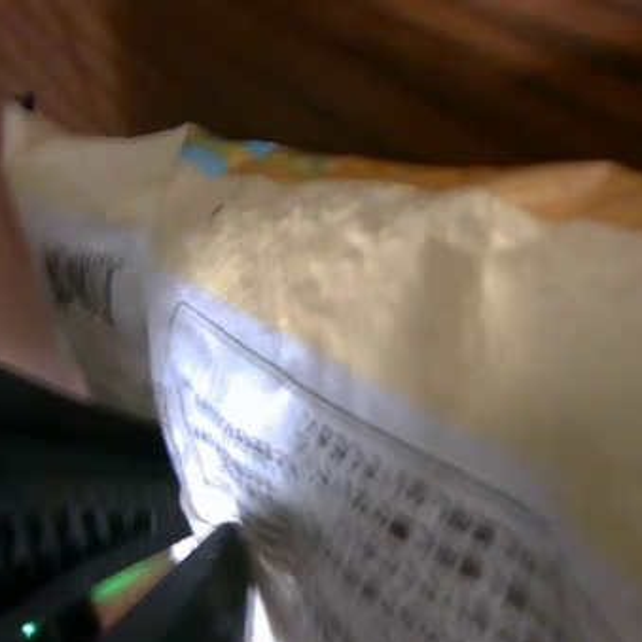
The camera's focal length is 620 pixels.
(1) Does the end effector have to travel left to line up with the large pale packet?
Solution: no
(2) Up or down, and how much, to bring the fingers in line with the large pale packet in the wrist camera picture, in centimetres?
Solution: up by 3.5 centimetres
